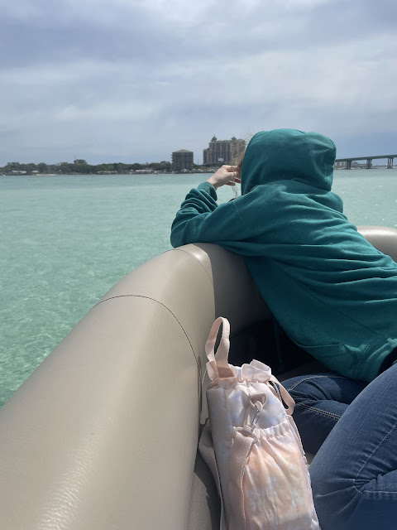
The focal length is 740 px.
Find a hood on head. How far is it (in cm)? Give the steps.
Pixel: (288, 159)
Edges: (243, 161), (334, 156)
Span in the image = sqrt((334 - 243)^2 + (161 - 156)^2) = 91 px
Real span: about 28.0 cm
Distance from the camera = focal length * real span / span in the image = 740 * 28.0 / 91 = 227.7 cm
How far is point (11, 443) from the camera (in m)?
1.332
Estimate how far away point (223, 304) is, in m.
2.218
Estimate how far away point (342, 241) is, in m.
2.139
